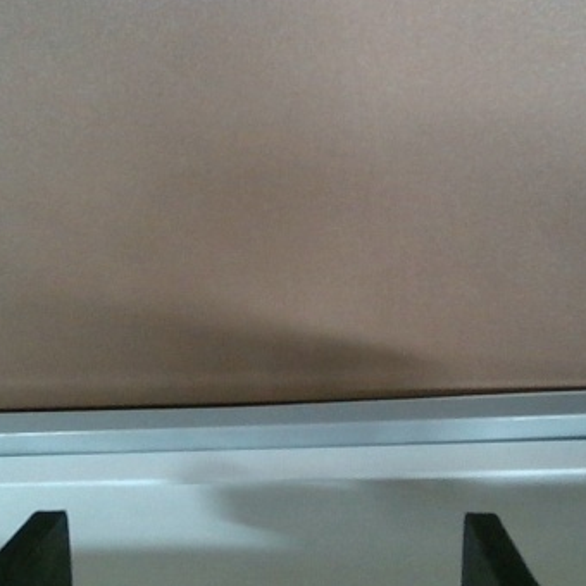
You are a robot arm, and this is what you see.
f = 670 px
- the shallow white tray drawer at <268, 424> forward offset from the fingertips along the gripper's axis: 2 centimeters
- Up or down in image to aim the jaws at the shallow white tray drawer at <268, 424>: Up
